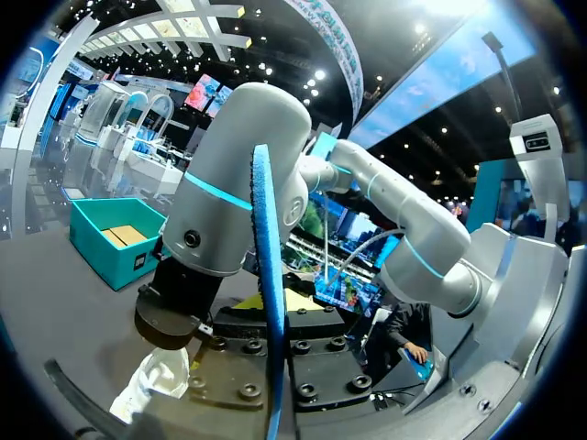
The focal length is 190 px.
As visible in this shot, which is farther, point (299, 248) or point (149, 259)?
point (299, 248)

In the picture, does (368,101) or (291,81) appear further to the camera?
(291,81)

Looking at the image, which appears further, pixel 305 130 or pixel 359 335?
pixel 359 335

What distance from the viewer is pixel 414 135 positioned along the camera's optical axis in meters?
4.492

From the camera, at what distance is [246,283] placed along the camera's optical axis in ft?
2.828

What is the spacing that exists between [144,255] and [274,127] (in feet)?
1.815

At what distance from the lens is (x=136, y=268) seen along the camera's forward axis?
0.433 meters

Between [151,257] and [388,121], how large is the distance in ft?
17.654

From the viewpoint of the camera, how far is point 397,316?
106.1 cm

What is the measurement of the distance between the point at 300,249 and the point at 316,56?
4.801 metres

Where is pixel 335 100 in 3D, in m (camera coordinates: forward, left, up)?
(5.058, -1.491, 3.675)

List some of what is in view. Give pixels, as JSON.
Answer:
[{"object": "insole", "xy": [270, 303]}]

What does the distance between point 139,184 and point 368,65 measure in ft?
20.346

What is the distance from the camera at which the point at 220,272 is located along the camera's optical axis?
6.73 inches

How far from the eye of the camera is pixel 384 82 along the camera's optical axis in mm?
3501

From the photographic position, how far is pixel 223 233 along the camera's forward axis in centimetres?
15.8

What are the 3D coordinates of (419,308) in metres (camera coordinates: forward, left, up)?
(1.046, -0.953, -0.640)

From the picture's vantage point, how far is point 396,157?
5916 millimetres
